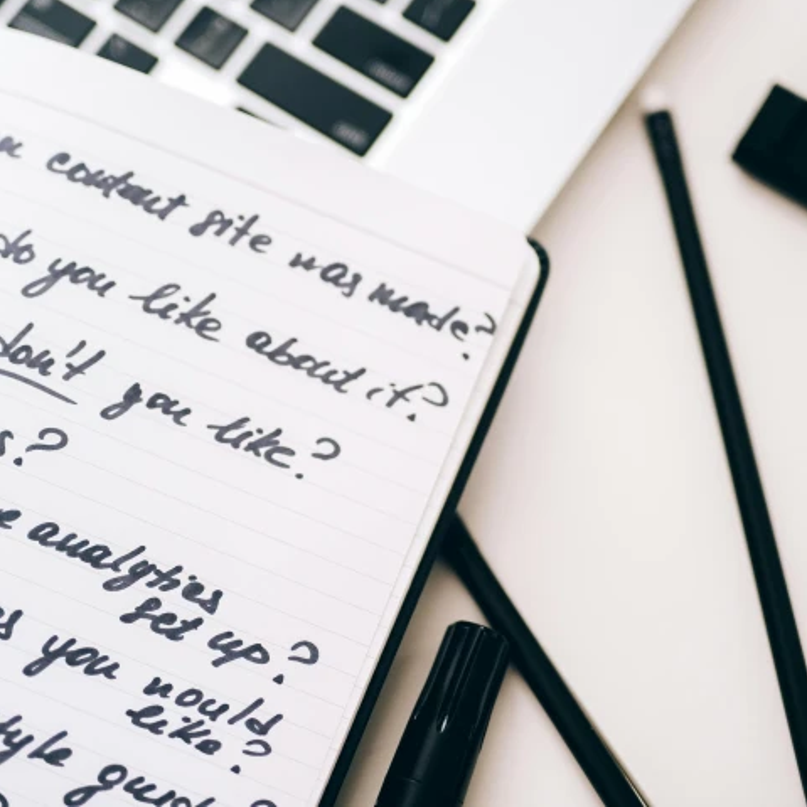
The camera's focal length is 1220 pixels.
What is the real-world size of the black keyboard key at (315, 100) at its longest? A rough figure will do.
4 cm
